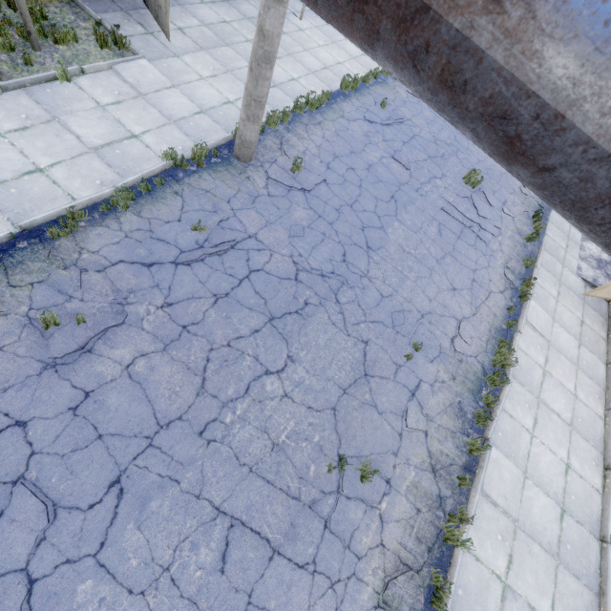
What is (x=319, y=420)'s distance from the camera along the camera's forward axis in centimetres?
535

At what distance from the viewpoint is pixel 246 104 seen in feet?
20.9

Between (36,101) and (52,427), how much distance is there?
256 inches

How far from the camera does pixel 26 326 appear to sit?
4.47 meters

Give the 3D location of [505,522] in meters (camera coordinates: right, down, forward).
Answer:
(3.74, 4.06, 5.71)

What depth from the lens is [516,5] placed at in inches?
26.1

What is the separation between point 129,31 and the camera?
26.9ft

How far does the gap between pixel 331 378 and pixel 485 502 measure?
3712 mm

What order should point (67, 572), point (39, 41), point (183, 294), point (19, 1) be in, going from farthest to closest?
point (39, 41) > point (19, 1) > point (183, 294) > point (67, 572)

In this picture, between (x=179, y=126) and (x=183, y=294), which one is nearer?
(x=183, y=294)

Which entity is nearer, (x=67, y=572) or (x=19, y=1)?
(x=67, y=572)

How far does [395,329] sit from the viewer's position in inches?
269

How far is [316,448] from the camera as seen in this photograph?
5125mm

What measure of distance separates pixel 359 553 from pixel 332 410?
2087 mm

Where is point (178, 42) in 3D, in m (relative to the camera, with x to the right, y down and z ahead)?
(-3.63, -7.50, 8.71)

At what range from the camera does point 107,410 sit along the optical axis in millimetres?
4363

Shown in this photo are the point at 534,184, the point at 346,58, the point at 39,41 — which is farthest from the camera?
the point at 346,58

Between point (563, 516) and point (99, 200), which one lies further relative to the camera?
point (563, 516)

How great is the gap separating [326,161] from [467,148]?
721 cm

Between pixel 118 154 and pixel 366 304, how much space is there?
6.11 m

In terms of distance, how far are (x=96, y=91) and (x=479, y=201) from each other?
11401 mm

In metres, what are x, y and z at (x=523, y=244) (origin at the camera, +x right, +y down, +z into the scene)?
(7.43, -2.06, 10.41)

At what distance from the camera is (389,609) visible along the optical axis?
4480mm
